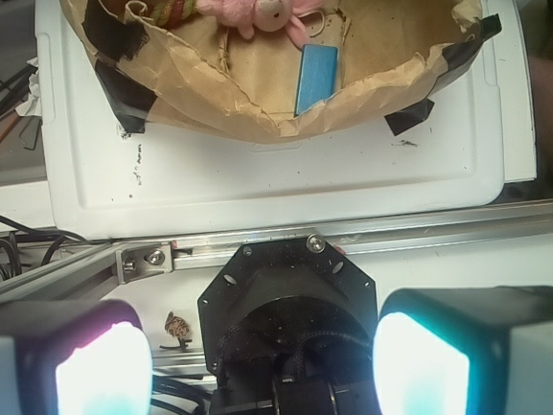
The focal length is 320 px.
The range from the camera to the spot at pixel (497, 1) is 28.7 cm.
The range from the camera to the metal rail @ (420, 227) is 28.6 cm.
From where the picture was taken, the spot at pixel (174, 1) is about 25.6 cm away.
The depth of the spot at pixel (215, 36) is 27.1 cm.
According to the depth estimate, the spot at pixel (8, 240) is 28.6 cm from the camera.
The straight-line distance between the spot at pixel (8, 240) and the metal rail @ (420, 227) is 39.8 cm.
